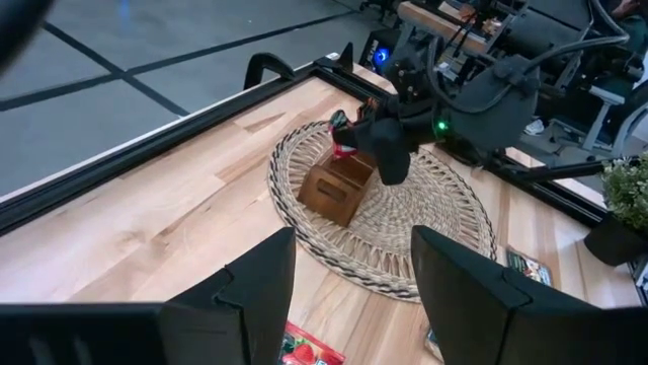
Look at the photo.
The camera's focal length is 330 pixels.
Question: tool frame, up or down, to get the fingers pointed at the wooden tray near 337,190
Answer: Down.

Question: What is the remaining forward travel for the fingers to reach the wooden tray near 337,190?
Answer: 30 cm.

